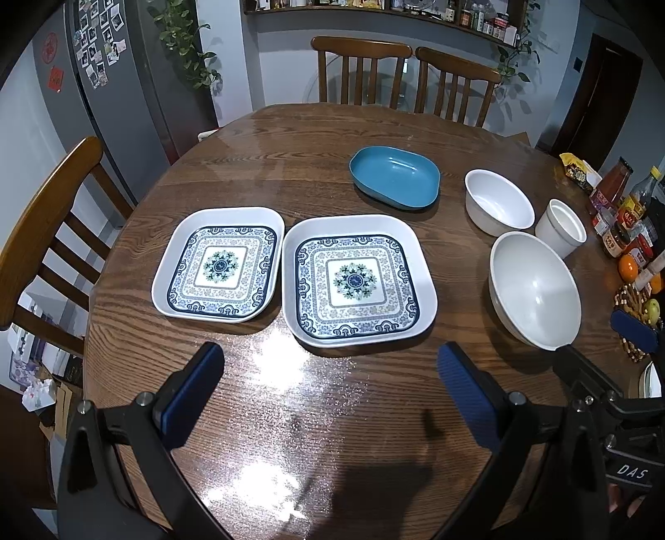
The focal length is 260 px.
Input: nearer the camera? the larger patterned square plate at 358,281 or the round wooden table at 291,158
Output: larger patterned square plate
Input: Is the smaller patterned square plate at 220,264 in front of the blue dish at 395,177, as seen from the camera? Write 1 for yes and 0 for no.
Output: 1
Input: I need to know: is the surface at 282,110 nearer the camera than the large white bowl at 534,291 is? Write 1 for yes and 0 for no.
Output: 0
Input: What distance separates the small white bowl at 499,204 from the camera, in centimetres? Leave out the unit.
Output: 31.8
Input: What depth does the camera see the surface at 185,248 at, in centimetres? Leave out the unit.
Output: 27.0
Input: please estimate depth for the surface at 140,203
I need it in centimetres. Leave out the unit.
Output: 32.9
